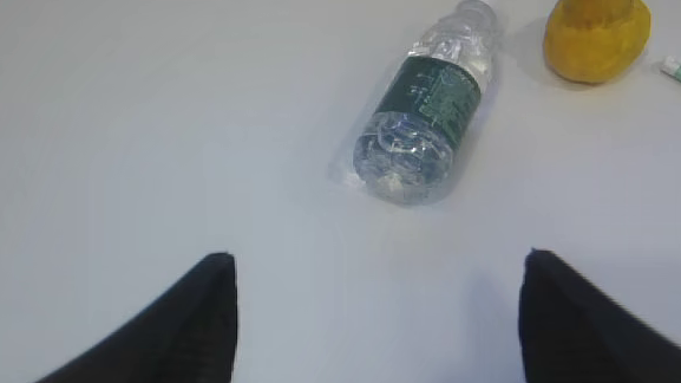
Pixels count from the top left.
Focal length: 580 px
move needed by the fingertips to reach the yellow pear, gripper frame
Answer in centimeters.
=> 14.8 cm to the right, then 0.3 cm up, then 28.7 cm forward.
